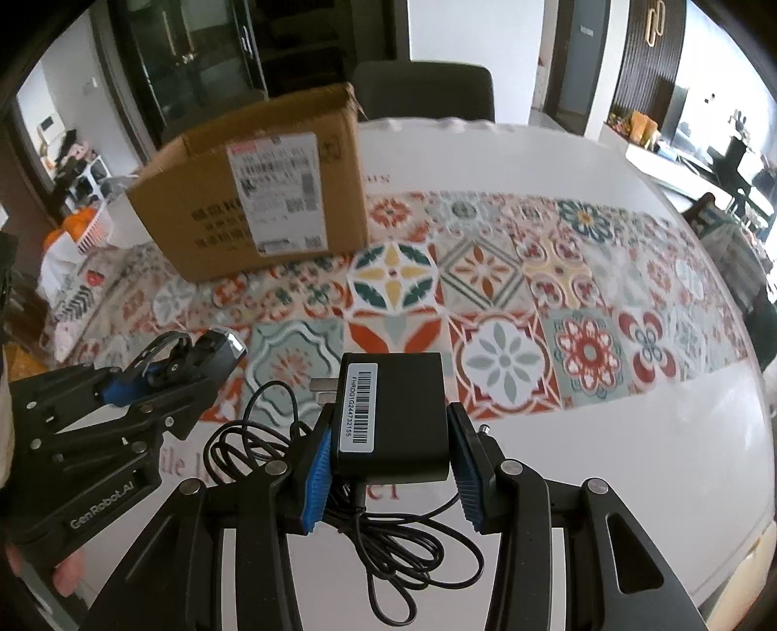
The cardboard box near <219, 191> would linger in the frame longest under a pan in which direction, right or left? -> Left.
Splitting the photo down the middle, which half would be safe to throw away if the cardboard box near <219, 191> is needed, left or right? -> Right.
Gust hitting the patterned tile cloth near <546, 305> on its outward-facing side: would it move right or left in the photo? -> Left.
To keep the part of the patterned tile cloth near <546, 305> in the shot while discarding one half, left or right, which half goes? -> Left.
